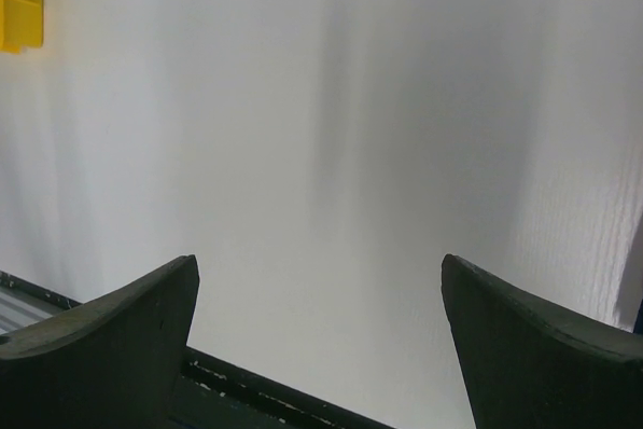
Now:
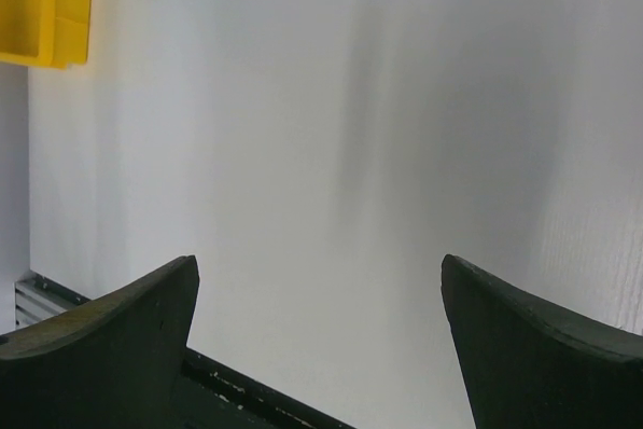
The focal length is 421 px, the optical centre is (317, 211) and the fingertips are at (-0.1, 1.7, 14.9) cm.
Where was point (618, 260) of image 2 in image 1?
[591, 248]
